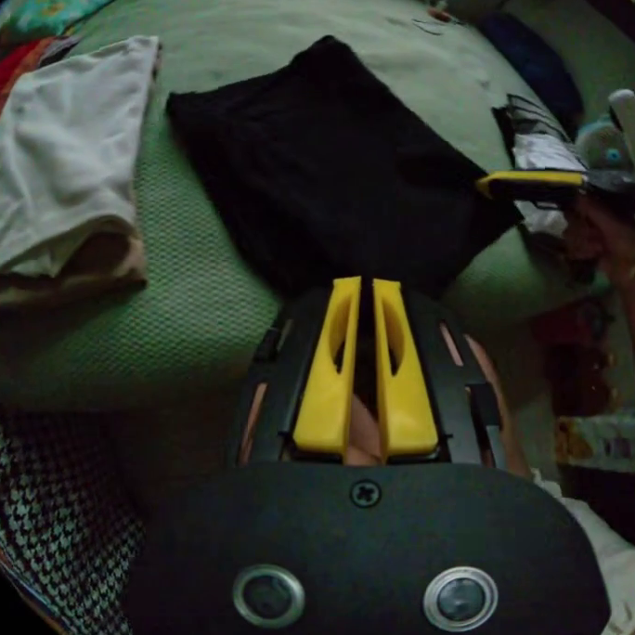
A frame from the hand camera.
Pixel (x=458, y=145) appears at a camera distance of 45.1 centimeters.
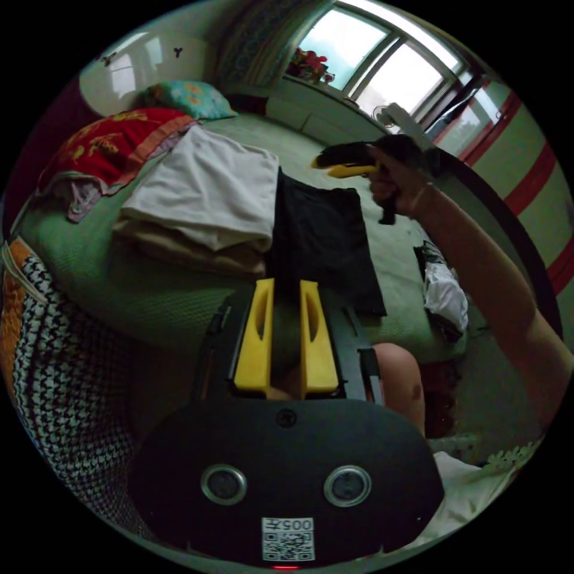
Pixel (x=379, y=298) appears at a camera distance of 47.8 centimeters.
